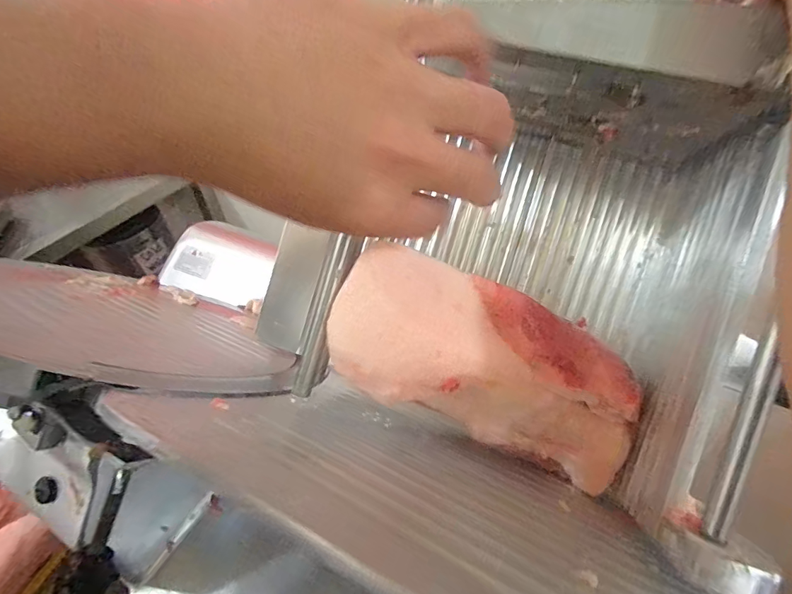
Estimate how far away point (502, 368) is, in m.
0.24
